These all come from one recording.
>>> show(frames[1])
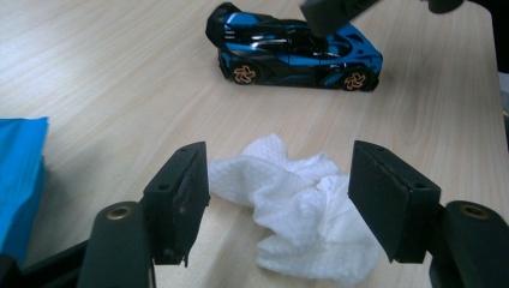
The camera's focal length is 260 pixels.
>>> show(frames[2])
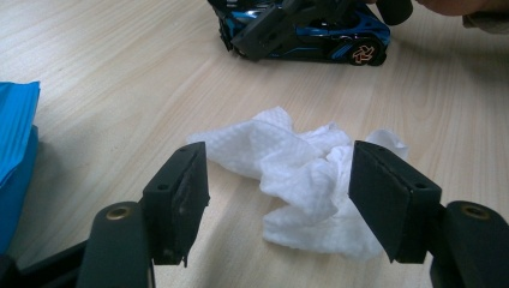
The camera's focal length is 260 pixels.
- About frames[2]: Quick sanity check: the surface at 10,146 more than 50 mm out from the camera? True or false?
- true
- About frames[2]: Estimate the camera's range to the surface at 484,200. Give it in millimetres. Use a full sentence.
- Measured from the camera, the surface at 484,200 is 153 mm away.
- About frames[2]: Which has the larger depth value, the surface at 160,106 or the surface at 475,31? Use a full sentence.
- As for the surface at 160,106 and the surface at 475,31, the farther away is the surface at 475,31.
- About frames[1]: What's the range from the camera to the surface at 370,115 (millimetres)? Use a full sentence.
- The distance from the camera to the surface at 370,115 is 207 mm.
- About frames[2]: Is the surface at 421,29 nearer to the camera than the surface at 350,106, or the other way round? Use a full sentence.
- Of the surface at 350,106 and the surface at 421,29, the shallower in depth is the surface at 350,106.
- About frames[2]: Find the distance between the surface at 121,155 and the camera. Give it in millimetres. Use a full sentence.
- The surface at 121,155 has a depth from the camera of 148 mm.
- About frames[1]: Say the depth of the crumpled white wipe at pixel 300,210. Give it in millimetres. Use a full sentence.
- The depth of the crumpled white wipe at pixel 300,210 is 127 mm.
